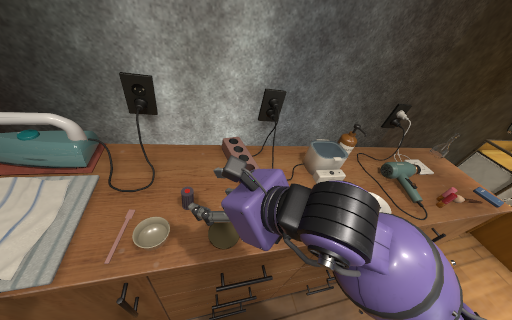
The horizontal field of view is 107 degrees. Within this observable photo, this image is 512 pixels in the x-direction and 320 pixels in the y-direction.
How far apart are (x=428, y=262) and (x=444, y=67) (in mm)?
968

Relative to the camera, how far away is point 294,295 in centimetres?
113.7

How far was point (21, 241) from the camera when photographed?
39.0cm

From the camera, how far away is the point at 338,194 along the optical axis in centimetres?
18.3

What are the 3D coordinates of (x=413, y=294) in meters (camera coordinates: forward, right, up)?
(0.181, 0.151, -0.129)

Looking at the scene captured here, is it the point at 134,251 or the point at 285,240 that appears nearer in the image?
the point at 285,240

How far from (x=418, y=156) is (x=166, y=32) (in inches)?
51.13

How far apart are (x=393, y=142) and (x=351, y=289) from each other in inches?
43.01

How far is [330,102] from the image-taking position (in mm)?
765

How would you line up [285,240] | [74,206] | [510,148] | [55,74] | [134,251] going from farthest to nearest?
1. [510,148]
2. [55,74]
3. [74,206]
4. [134,251]
5. [285,240]

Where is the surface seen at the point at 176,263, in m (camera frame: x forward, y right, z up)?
(0.430, -0.180, -0.235)

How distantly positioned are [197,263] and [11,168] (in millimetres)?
568

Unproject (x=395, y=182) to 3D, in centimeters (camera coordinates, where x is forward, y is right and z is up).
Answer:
(82.8, 60.9, -9.8)

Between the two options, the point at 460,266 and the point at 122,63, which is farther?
the point at 460,266

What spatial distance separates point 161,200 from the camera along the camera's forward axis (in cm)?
53.6

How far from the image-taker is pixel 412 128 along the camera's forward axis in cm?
100.5

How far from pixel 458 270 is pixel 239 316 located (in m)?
1.755

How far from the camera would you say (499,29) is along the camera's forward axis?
0.713m

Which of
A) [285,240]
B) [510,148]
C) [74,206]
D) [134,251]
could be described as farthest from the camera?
[510,148]

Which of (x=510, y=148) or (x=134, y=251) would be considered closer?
(x=134, y=251)

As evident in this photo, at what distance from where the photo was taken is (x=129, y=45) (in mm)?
492

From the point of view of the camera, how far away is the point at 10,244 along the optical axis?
38.2cm

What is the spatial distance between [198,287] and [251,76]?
698mm
